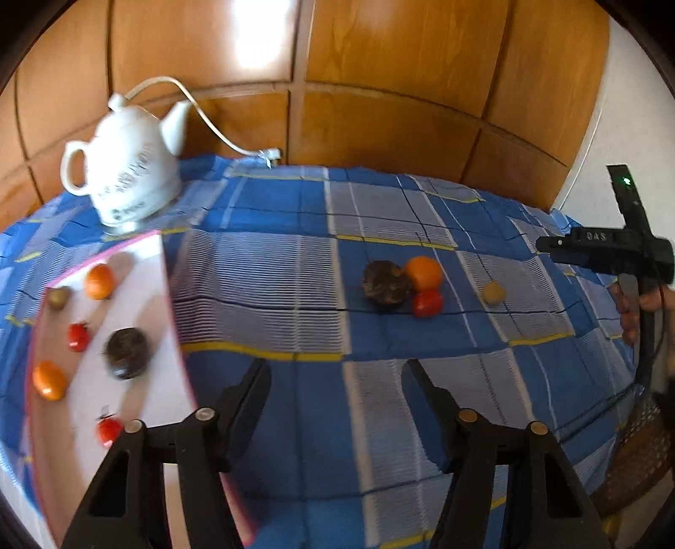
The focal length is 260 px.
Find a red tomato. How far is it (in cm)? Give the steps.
Position in the image: (427, 303)
Opposite edges: (426, 290), (428, 317)
Span in pixels = sqrt((428 - 426)**2 + (317 - 290)**2) = 27 px
Physical span ~ 2.6 cm
Depth = focal length * physical span / span in pixels = 260 * 2.6 / 27 = 25.0 cm
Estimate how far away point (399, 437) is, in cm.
16.2
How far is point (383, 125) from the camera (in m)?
0.411
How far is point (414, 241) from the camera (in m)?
0.325
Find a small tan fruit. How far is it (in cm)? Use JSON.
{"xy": [494, 292], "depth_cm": 26.2}
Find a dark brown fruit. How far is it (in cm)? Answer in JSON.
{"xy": [387, 288], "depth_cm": 23.3}
